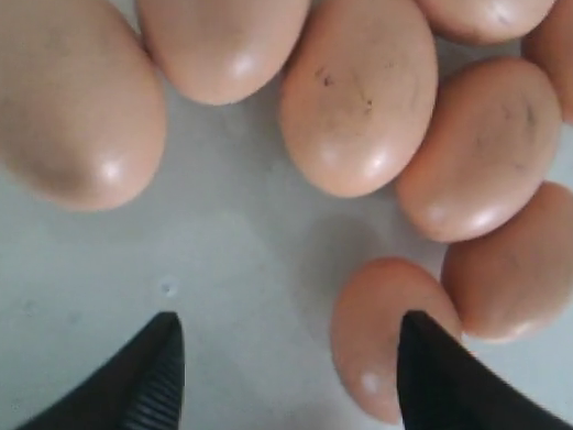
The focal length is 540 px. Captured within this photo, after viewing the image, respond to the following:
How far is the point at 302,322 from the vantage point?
0.199 metres

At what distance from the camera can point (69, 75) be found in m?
0.117

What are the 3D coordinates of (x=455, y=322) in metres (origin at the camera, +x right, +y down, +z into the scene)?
(0.055, 0.035, 0.177)

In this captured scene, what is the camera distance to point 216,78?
0.129 m

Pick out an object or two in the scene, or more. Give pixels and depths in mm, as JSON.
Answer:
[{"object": "box floor", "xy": [237, 250], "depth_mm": 185}]

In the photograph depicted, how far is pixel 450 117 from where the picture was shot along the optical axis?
6.06 inches

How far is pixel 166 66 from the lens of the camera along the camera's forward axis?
0.421ft

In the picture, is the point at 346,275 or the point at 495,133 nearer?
the point at 495,133

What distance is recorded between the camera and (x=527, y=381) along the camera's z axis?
0.775 feet

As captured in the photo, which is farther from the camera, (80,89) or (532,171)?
(532,171)

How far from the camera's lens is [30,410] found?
0.180 metres

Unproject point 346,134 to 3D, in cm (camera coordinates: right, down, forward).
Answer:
(1.5, -2.0, 13.7)

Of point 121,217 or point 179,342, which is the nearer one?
point 179,342

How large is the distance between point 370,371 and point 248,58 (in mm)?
99

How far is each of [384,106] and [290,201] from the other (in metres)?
0.060

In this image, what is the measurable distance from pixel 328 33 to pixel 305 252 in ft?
0.269

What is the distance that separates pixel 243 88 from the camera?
0.134 meters

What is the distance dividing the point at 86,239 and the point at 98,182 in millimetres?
50
